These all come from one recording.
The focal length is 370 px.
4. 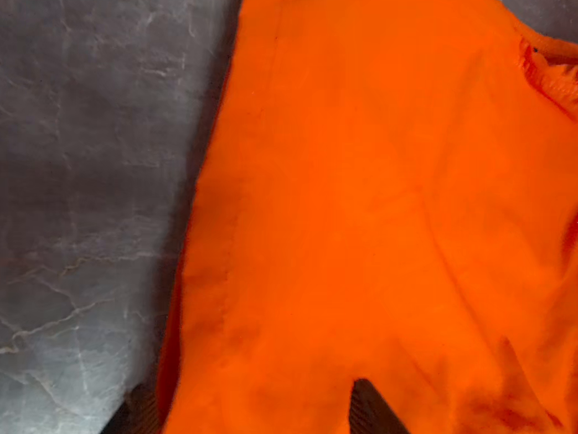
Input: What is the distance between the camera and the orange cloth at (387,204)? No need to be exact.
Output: Around 20 centimetres.
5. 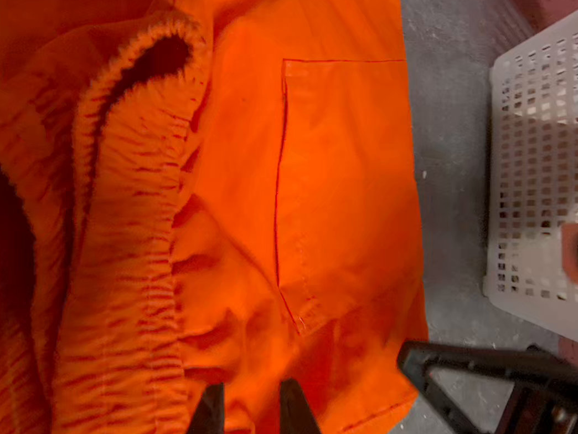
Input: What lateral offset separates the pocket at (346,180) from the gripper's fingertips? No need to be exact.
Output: Estimate: 6 centimetres to the right.
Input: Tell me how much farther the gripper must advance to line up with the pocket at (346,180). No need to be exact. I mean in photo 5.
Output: About 15 centimetres along the axis.
